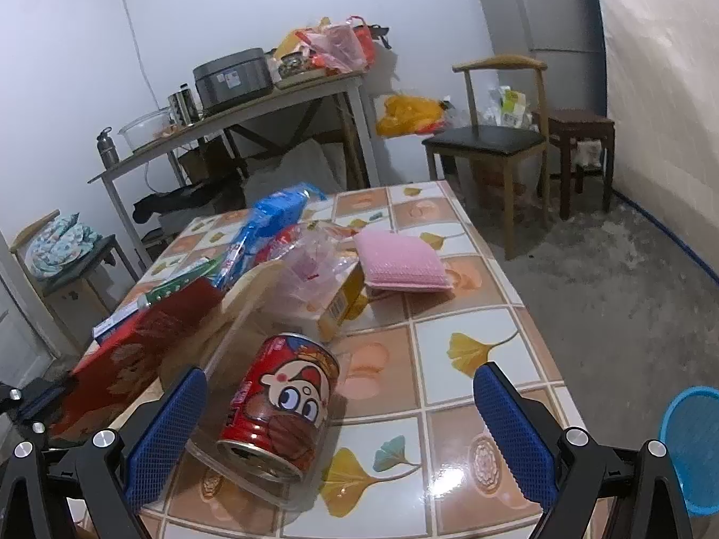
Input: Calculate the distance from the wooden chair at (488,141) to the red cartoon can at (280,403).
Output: approx 112.2 centimetres
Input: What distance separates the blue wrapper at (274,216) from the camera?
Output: 30.1 centimetres, roughly.
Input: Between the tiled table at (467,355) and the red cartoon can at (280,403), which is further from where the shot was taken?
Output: The tiled table sits farther back.
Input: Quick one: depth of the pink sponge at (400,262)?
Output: I'd estimate 30.3 centimetres.
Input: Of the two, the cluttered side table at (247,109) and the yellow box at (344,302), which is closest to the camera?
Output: Looks like the yellow box.
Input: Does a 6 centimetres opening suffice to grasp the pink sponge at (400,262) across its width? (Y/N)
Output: N
